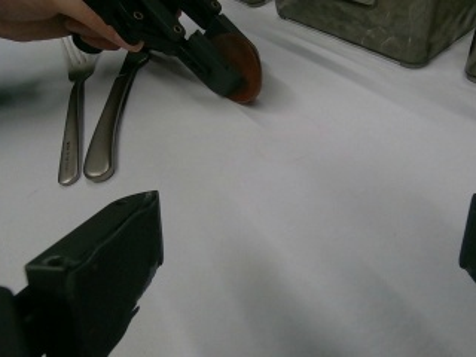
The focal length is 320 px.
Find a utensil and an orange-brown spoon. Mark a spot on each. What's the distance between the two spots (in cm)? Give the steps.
Utensil: at (100, 165), depth ≈ 19.8 cm
Orange-brown spoon: at (235, 48), depth ≈ 20.8 cm
Offset across the image ≈ 11.2 cm
Depth offset = 20.8 − 19.8 = 1.0 cm
Total distance = √(offset across the image² + depth offset²) = √(11.2² + 1.0²) = 11.2 cm
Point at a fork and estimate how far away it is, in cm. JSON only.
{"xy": [79, 61], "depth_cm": 30.6}
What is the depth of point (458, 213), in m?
0.14
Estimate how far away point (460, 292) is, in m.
0.12
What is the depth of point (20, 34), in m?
0.23
